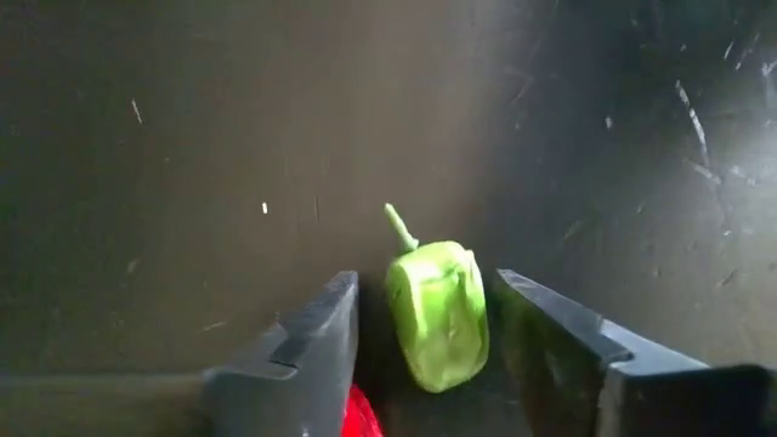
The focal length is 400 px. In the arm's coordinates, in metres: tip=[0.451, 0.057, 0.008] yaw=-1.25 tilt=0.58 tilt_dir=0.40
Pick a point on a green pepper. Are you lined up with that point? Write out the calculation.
Green pepper: at (432, 277)
Where the gripper would land: (433, 287)
Offset right in the image ≈ -0.001 m
Offset up in the image ≈ 0.001 m
Image right, in the arm's axes = (cos(yaw), sin(yaw)) = (cos(-1.25), sin(-1.25)) = (0.315, -0.949)
Image up, in the arm's axes = (-sin(yaw), cos(yaw)) = (0.949, 0.315)
Move = offset right * image right + offset up * image up = -0.001 * (0.315, -0.949) + 0.001 * (0.949, 0.315) = (0.001, 0.001) m
Goal = tip + move = (0.451, 0.057) + (0.001, 0.001) = (0.452, 0.058) m
Length of the move = sqrt(0.001^2 + 0.001^2) = 0.001 m
Lined up (within 0.02 m)? 0.001 < 0.02, so yes
